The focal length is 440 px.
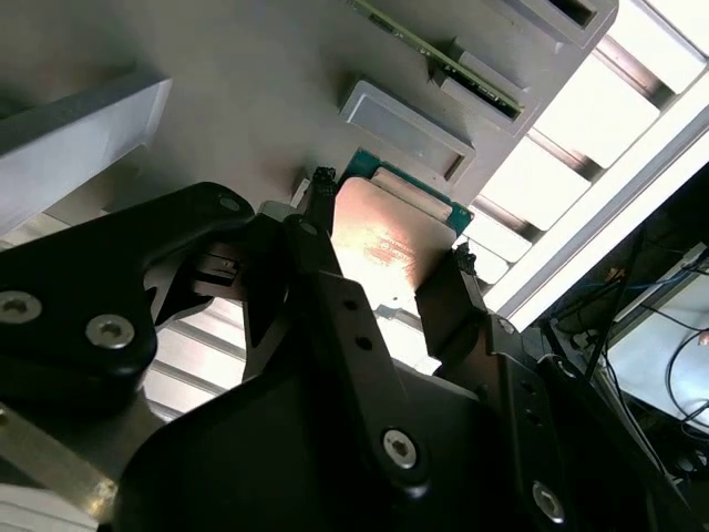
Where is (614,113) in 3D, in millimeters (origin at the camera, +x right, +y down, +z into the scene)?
(115, -66, 191)

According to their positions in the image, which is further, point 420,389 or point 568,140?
point 568,140

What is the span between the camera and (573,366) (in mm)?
110

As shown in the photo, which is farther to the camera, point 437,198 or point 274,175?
point 274,175

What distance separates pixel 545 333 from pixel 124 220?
1.259 m

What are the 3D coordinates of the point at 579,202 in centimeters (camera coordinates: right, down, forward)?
(11.2, -3.0, 21.5)

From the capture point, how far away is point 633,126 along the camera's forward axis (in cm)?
19.5

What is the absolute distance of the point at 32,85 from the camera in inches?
7.32

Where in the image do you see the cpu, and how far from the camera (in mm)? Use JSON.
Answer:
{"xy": [391, 247], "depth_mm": 146}

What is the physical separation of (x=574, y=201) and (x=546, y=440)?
0.167 metres

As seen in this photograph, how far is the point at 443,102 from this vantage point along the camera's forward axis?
0.603 ft

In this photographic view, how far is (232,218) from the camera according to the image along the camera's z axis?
0.101 meters

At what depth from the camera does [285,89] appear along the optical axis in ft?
0.602

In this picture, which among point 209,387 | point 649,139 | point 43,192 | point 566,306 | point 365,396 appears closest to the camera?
point 365,396

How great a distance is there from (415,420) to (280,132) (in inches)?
6.12

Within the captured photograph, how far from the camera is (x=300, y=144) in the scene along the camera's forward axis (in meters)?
0.196

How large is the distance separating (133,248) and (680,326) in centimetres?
143.1

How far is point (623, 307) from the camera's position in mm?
1011
